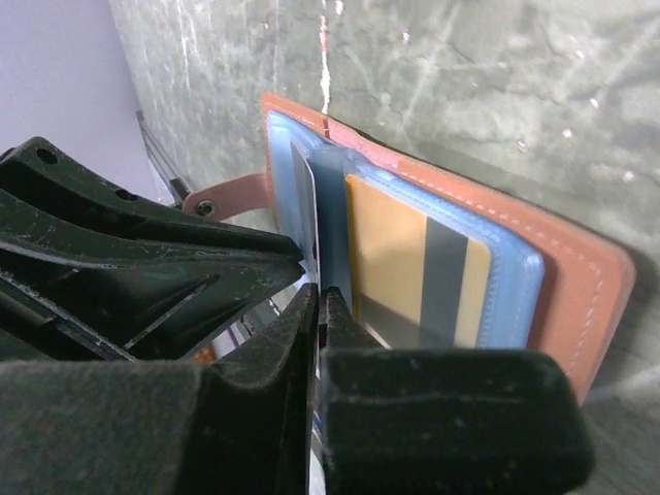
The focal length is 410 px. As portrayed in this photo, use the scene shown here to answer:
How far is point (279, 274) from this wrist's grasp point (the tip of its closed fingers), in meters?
0.039

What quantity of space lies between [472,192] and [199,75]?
9.17 inches

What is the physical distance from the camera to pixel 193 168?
38.2cm

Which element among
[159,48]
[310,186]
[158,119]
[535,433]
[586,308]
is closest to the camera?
[535,433]

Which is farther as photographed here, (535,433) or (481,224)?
(481,224)

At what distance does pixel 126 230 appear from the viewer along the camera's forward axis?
0.173 metres

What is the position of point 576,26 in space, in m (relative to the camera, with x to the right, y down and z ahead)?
(0.040, -0.036, 0.066)

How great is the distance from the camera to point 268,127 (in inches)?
7.02

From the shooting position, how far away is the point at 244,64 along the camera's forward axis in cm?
19.2

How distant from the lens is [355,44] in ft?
0.384

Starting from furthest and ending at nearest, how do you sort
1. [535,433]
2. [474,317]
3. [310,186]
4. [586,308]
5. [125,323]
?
[125,323] > [310,186] > [474,317] > [586,308] > [535,433]

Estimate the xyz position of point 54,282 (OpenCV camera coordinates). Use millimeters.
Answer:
(-105, 14, 149)

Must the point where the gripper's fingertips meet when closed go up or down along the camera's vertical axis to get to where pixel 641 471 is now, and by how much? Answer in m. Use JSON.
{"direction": "down", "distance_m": 0.030}

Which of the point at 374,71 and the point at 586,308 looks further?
the point at 374,71

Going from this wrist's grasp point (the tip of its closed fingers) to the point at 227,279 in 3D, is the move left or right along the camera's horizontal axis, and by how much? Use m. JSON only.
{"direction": "left", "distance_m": 0.045}

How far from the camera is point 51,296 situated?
0.146m

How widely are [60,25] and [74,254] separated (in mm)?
500

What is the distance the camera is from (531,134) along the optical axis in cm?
8.0

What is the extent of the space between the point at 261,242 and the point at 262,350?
4.00 inches

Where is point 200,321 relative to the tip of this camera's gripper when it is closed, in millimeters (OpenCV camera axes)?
(-60, 18, 35)

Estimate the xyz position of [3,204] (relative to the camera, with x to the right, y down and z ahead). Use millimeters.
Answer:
(-115, -14, 138)

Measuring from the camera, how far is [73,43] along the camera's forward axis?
50.3 cm

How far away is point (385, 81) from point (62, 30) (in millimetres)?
560

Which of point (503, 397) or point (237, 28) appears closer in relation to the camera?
point (503, 397)

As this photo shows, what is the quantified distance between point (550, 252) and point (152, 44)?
15.39 inches

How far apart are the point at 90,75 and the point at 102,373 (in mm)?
630

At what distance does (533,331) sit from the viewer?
0.283 feet
